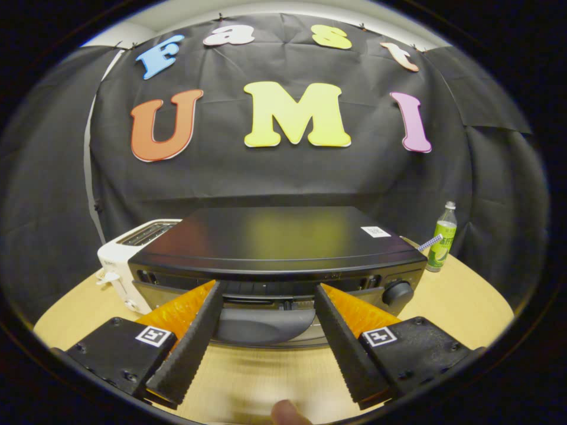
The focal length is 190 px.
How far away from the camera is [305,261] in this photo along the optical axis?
168 millimetres

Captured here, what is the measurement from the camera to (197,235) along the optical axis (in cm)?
22.2

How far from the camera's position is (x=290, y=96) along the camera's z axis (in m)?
0.549

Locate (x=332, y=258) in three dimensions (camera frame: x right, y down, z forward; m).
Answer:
(0.046, 0.048, 0.171)

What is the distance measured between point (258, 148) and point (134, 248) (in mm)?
455

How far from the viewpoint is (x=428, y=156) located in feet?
1.899

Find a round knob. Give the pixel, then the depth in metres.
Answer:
(398, 293), 0.150 metres

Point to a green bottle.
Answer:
(445, 243)

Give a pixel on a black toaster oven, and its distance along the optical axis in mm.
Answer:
(277, 245), 201 mm

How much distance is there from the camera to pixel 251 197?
1.823ft

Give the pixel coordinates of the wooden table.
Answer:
(454, 301)

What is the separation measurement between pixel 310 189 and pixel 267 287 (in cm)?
44.9

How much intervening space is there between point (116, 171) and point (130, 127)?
0.669 feet

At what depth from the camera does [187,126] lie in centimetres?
52.2

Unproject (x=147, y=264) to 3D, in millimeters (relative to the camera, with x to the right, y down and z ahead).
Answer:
(-133, 57, 149)

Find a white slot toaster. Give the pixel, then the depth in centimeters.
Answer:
(119, 254), 21.0 centimeters

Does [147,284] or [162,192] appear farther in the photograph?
[162,192]

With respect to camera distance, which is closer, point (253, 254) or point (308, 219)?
point (253, 254)

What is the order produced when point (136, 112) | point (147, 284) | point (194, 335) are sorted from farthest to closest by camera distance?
1. point (136, 112)
2. point (147, 284)
3. point (194, 335)

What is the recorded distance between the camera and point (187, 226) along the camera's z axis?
0.839ft

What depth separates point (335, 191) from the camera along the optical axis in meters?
0.569

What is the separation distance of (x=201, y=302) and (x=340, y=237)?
16.5 cm
